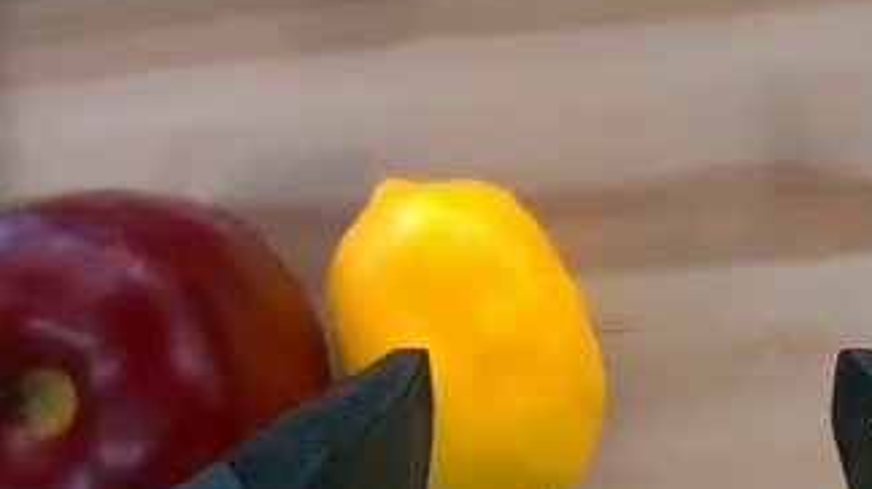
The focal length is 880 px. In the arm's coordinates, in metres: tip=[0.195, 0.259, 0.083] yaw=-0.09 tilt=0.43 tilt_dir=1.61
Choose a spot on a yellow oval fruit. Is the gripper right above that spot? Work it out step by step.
Yellow oval fruit: pixel (446, 285)
Going straight down, the gripper lands at: (634, 357)
Offset right in the image ≈ -0.035 m
Offset up in the image ≈ 0.015 m
Image right, in the arm's axes = (cos(yaw), sin(yaw)) = (cos(-0.09), sin(-0.09)) = (0.996, -0.090)
Image up, in the arm's axes = (-sin(yaw), cos(yaw)) = (0.090, 0.996)
Move = offset right × image right + offset up × image up = -0.035 × (0.996, -0.090) + 0.015 × (0.090, 0.996) = (-0.034, 0.018) m
Target = tip + move = (0.195, 0.259) + (-0.034, 0.018) = (0.161, 0.277) m
Distance to move = √((-0.034)² + 0.018²) = 0.038 m
Lined up (within 0.02 m)? 0.038 ≥ 0.02, so no
